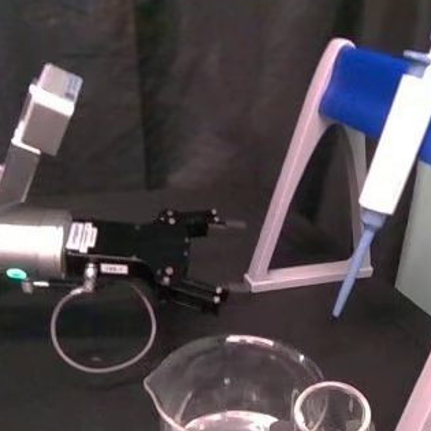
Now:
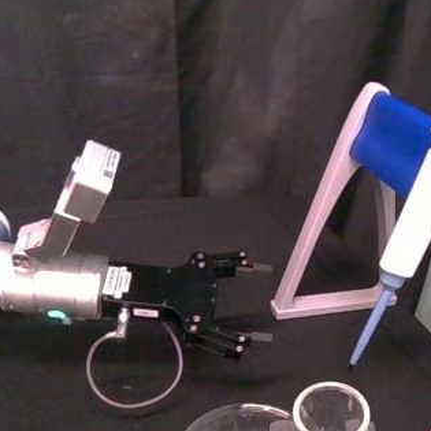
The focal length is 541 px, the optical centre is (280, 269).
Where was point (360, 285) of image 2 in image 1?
[335, 258]
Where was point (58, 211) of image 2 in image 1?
[14, 142]
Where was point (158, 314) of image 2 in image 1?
[127, 269]
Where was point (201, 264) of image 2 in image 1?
[172, 221]
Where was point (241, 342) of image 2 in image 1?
[218, 294]
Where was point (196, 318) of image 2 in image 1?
[169, 270]
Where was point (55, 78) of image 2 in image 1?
[10, 63]
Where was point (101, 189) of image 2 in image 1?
[63, 111]
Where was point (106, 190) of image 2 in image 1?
[67, 113]
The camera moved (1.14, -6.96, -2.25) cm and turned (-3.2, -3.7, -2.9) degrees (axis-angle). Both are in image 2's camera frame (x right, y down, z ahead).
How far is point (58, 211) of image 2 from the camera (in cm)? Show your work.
In image 1: (14, 142)
Lens distortion: small
With the camera's turn undone = (14, 142) rotated by (3.2, 3.7, 2.9) degrees = (60, 101)
Disparity in y = 101 - 211 = -110 px
Pixels from centre = 101 - 269 = -168 px
Depth = (focal length * move down - pixels from centre * move ahead) / disparity = (541 * (-6.96) - (-168) * (-2.25)) / (-110) = (-3765.36 - 378) / (-110) = -4143.36 / (-110) = 37.7 cm
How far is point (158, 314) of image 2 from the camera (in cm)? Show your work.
In image 1: (127, 269)
Lens distortion: small
With the camera's turn undone = (127, 269) rotated by (3.2, 3.7, 2.9) degrees = (165, 232)
Disparity in y = 232 - 314 = -82 px
Pixels from centre = 232 - 269 = -37 px
Depth = (focal length * move down - pixels from centre * move ahead) / disparity = (541 * (-6.96) - (-37) * (-2.25)) / (-82) = (-3765.36 - 83.25) / (-82) = -3848.61 / (-82) = 46.9 cm
